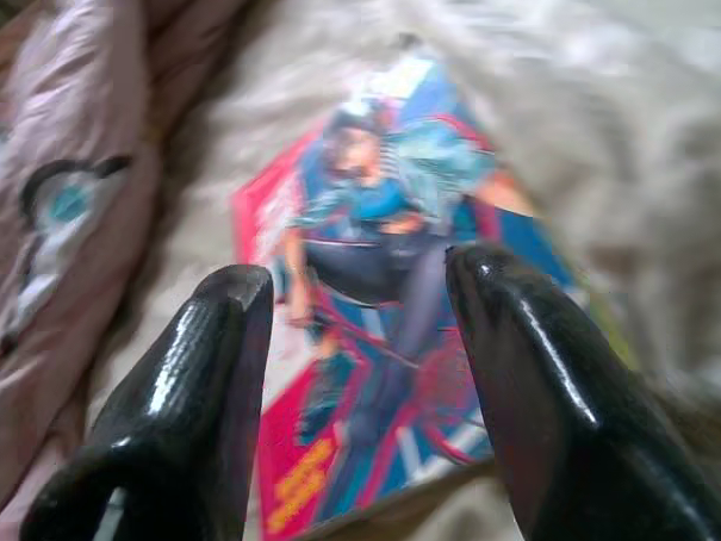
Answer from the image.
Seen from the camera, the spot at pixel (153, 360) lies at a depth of 2.5 in.
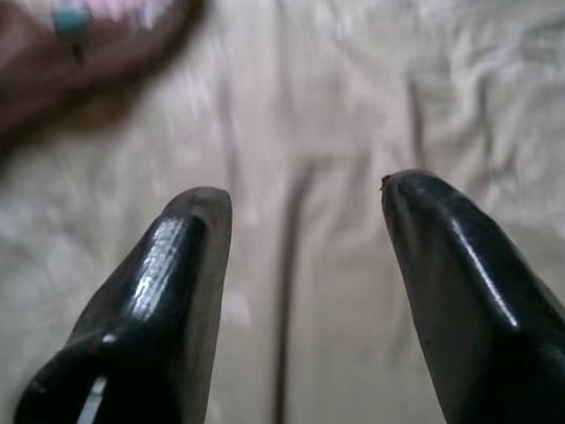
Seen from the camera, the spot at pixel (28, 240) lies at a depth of 16.6 in.
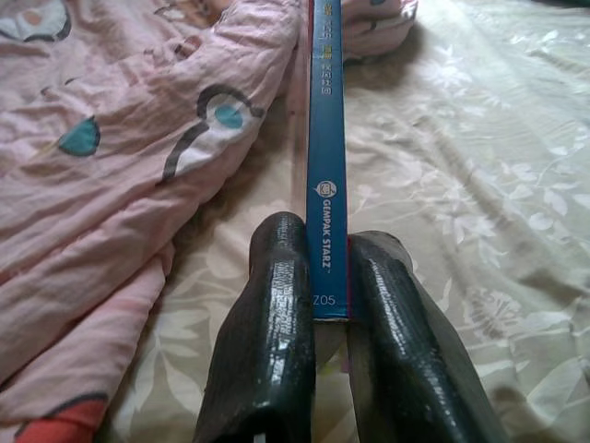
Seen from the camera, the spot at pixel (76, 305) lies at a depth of 8.7 in.
